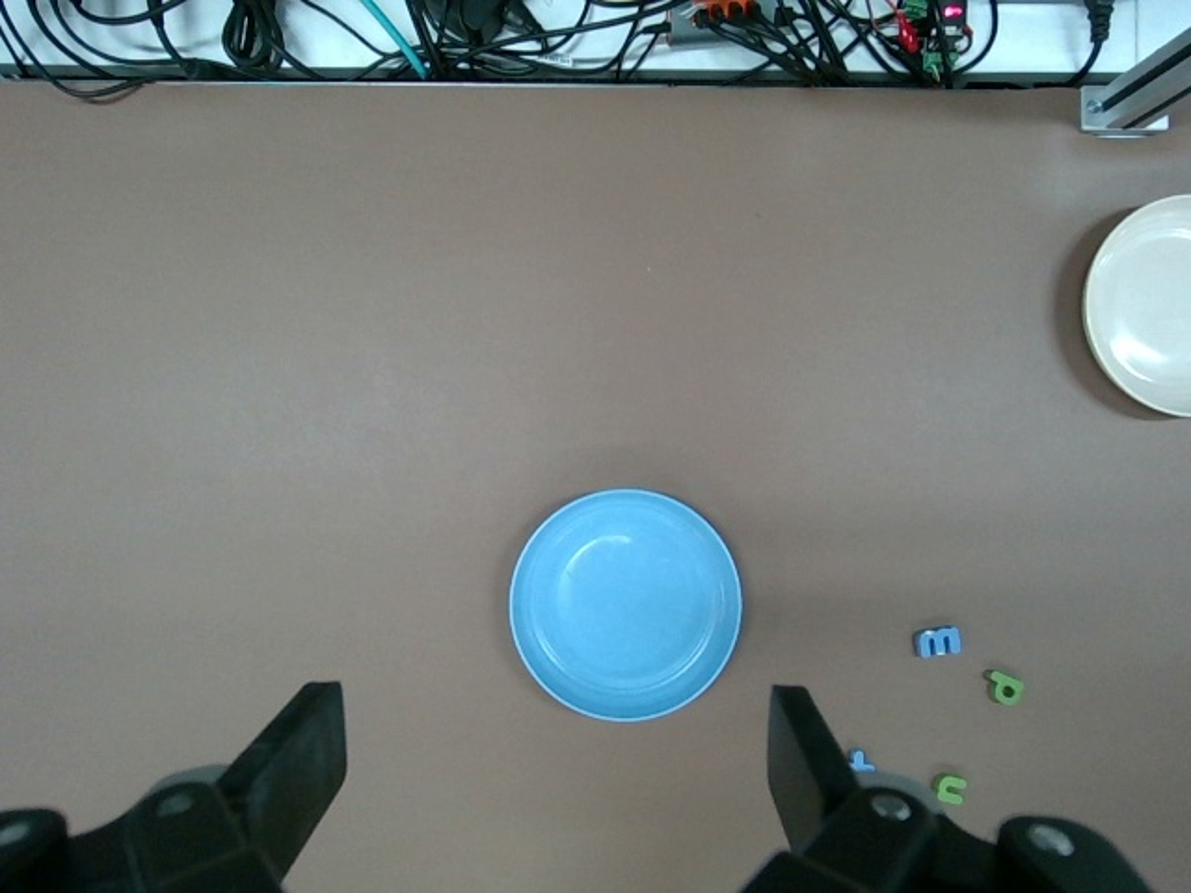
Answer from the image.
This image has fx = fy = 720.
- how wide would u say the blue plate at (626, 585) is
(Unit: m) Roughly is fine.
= 0.20
